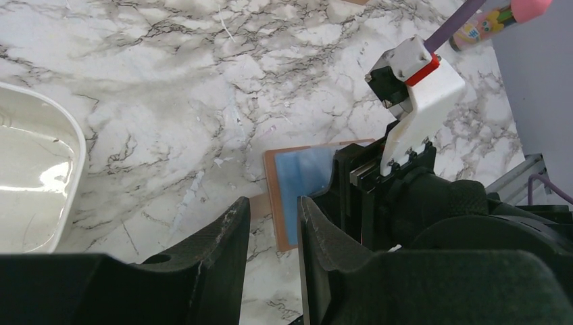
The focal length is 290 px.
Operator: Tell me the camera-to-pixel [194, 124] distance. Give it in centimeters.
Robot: 26.8
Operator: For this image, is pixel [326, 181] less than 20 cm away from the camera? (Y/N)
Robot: N
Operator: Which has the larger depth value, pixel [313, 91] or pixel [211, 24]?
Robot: pixel [313, 91]
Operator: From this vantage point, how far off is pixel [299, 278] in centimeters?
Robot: 30.4
